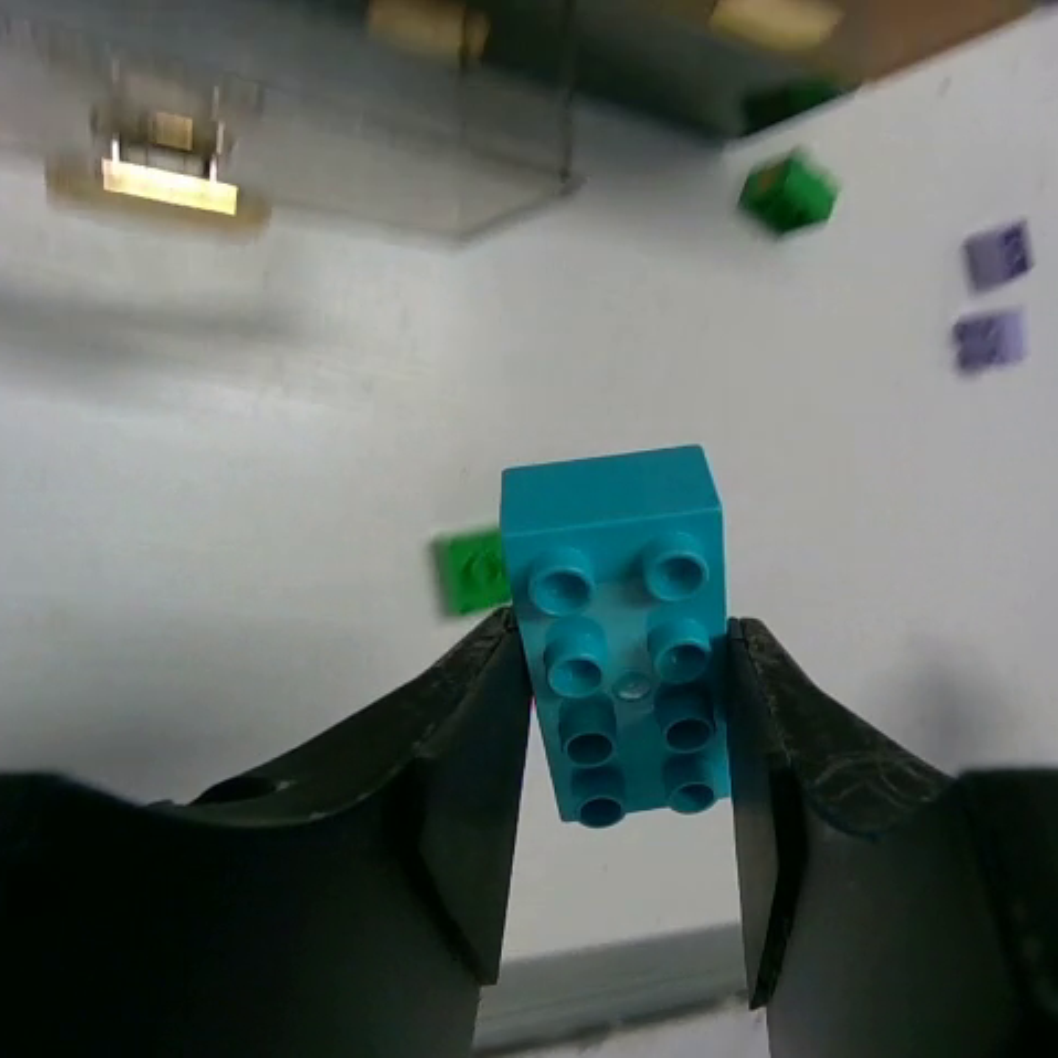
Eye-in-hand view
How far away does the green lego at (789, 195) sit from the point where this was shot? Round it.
Approximately 40 cm
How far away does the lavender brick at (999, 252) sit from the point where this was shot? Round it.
Approximately 52 cm
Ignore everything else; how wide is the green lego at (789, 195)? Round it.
Approximately 4 cm
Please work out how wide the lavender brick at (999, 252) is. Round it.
Approximately 4 cm
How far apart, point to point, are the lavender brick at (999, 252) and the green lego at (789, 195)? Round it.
Approximately 19 cm
